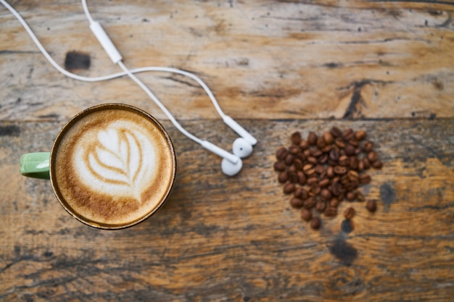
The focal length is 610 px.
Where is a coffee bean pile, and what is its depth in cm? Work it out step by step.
Position in the image: (326, 172)
Endpoints: (284, 190), (376, 151)
Span in the image = √((376 − 284)² + (190 − 151)²) = 100 px
Actual span ≈ 8.3 cm
Distance from the camera = focal length × actual span ÷ span in the image = 610 × 8.3 ÷ 100 = 50.6 cm
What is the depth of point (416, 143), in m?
0.520
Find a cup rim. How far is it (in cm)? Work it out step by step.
Position in the image: (77, 119)
Endpoints: (82, 221), (137, 107)
Span in the image = √((137 − 82)² + (221 − 107)²) = 127 px
Actual span ≈ 9.1 cm
Distance from the camera = focal length × actual span ÷ span in the image = 610 × 9.1 ÷ 127 = 43.7 cm
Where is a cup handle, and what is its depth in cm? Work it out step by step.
Position in the image: (35, 165)
Endpoints: (20, 164), (48, 166)
Span in the image = √((48 − 20)² + (166 − 164)²) = 28 px
Actual span ≈ 2.0 cm
Distance from the camera = focal length × actual span ÷ span in the image = 610 × 2.0 ÷ 28 = 43.6 cm
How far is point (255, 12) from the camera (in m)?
0.528
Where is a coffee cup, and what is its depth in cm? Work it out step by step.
Position in the image: (109, 166)
Endpoints: (20, 170), (175, 163)
Span in the image = √((175 − 20)² + (170 − 163)²) = 155 px
Actual span ≈ 11.3 cm
Distance from the camera = focal length × actual span ÷ span in the image = 610 × 11.3 ÷ 155 = 44.5 cm
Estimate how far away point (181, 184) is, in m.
0.507
